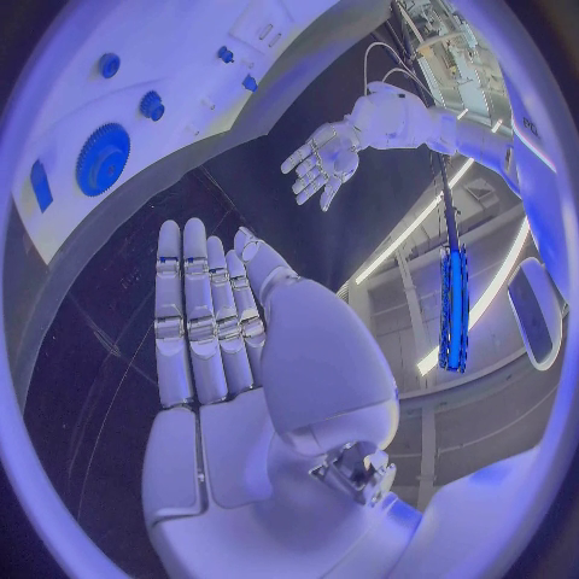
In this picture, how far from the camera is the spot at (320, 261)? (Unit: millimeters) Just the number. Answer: 1293
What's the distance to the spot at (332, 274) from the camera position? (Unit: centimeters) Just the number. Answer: 135.8
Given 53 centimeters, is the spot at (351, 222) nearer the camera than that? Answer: nope
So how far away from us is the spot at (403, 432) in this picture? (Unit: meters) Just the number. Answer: 1.559
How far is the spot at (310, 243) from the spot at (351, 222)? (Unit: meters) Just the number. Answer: 0.331
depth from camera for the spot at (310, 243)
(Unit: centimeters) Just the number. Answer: 118.6
